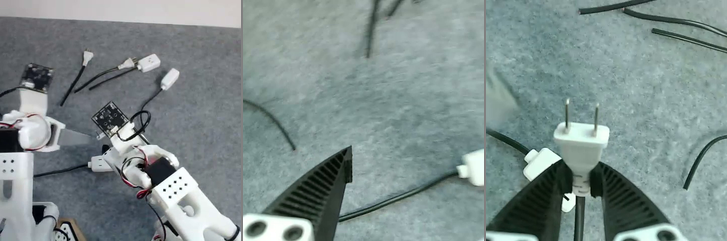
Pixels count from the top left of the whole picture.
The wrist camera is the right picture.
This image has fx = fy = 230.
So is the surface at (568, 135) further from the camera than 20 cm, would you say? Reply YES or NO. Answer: NO
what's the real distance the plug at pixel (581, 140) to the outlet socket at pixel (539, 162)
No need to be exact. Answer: 9 cm
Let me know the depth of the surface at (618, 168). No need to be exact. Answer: 20 cm
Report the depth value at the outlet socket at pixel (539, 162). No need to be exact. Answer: 18 cm
